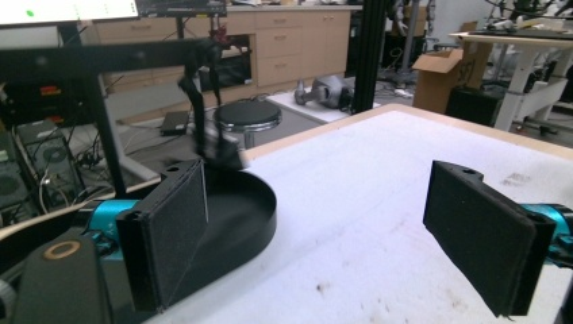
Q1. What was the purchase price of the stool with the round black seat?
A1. The photo cannot show what the stool cost.

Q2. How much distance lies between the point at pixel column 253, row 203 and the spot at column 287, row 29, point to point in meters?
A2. Around 3.07 m.

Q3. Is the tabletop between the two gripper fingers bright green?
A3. No, it is white.

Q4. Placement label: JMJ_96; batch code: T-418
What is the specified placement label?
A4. JMJ_96

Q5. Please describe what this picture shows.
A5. Two black gripper fingers with blue-green fittings extend over a white tabletop beside a round-edged black object, with drawers, a stool and a cardboard box in the cluttered room behind.

